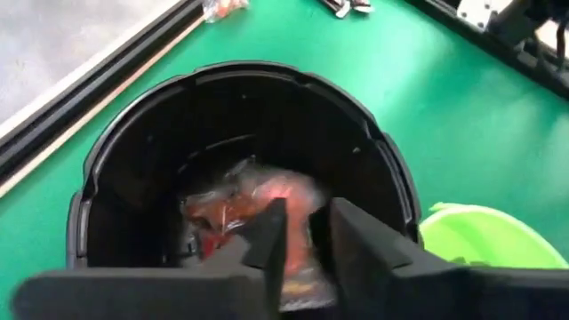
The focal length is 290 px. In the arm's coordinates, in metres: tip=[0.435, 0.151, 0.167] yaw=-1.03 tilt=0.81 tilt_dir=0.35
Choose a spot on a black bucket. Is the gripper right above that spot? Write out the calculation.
Black bucket: pixel (234, 111)
Going straight down, the gripper lands at: (261, 262)
Error right in the image ~ -0.035 m
Error up in the image ~ 0.093 m
Image right, in the arm's axes = (cos(yaw), sin(yaw)) = (cos(-1.03), sin(-1.03)) = (0.515, -0.857)
Image up, in the arm's axes = (-sin(yaw), cos(yaw)) = (0.857, 0.515)
Move = error right * image right + error up * image up = -0.035 * (0.515, -0.857) + 0.093 * (0.857, 0.515) = (0.062, 0.078) m
New position = tip + move = (0.435, 0.151) + (0.062, 0.078) = (0.497, 0.229) m
Length of the move = sqrt(0.062**2 + 0.078**2) = 0.100 m
Lined up (within 0.02 m)? 0.100 >= 0.02, so no
